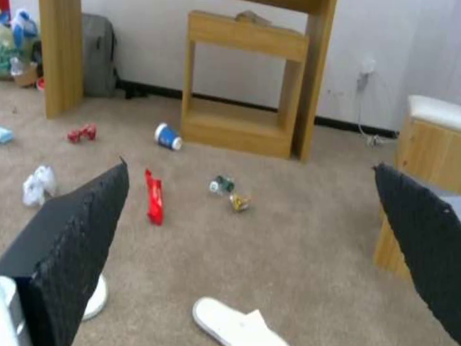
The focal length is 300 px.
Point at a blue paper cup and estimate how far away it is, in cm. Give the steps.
Location: (168, 136)
Endpoints: (155, 129), (181, 146)
Apparent size = sqrt((181 - 155)^2 + (146 - 129)^2) = 31 px
Real size ≈ 14.2 cm
Depth = focal length * real size / apparent size = 300 * 14.2 / 31 = 137.4 cm
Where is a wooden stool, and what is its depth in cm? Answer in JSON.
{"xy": [447, 163], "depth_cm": 86.6}
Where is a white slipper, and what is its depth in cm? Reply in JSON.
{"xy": [243, 335], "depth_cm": 70.1}
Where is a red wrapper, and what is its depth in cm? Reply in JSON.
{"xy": [155, 196], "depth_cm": 108.4}
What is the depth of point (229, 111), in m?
1.789
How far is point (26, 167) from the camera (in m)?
1.149
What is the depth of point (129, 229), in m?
0.968
